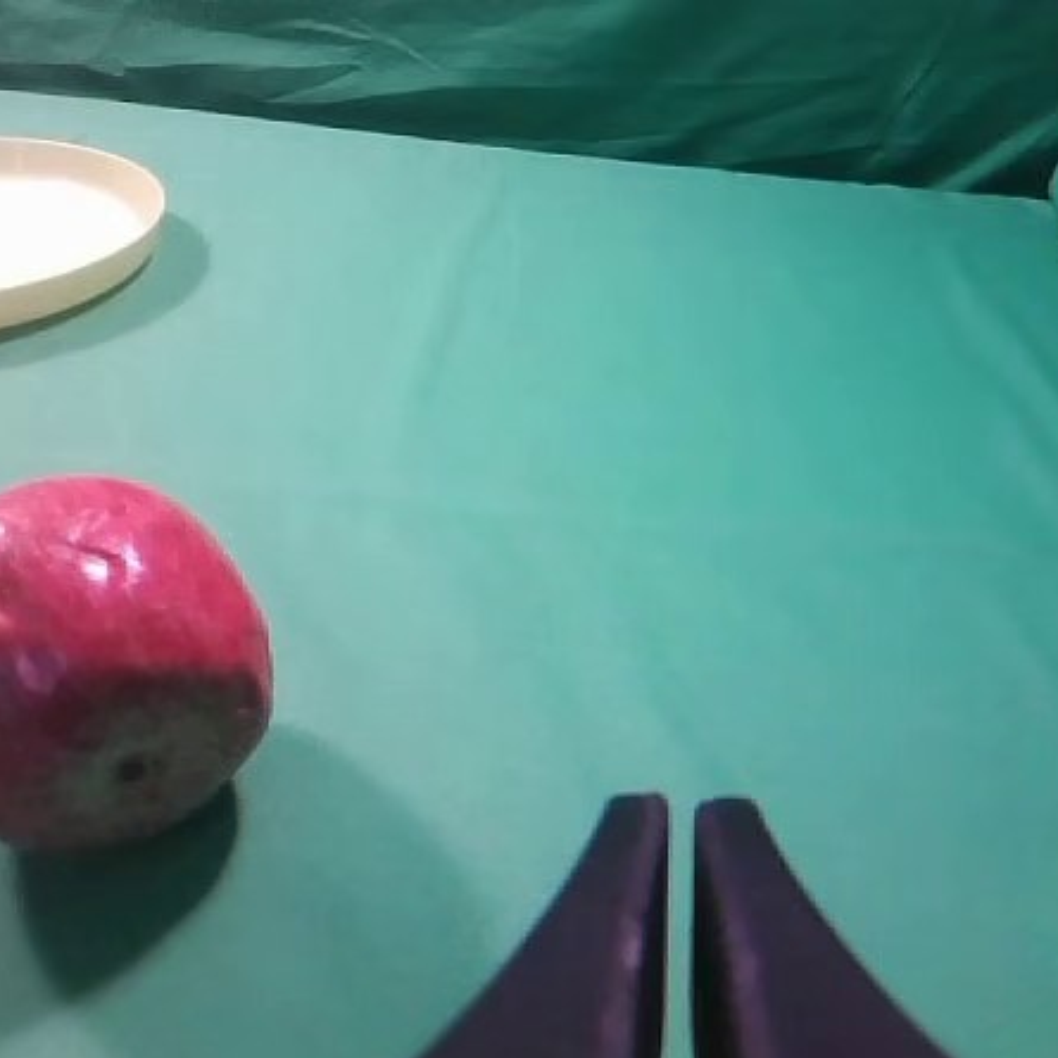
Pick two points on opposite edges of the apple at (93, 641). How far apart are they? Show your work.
Real size ≈ 8.0 cm
Edges: (93, 476), (93, 847)
Size in the image = 847 − 476 = 371 px
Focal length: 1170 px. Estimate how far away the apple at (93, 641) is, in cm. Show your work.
Depth = focal length × real size / size in the image = 1170 × 8.0 / 371 = 25.2 cm
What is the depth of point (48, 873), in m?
0.268
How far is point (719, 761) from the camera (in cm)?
31.0
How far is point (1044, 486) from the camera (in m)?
0.430
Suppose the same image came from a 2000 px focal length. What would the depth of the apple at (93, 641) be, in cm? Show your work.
Depth = focal length × real size / size in the image = 2000 × 8.0 / 371 = 43.1 cm
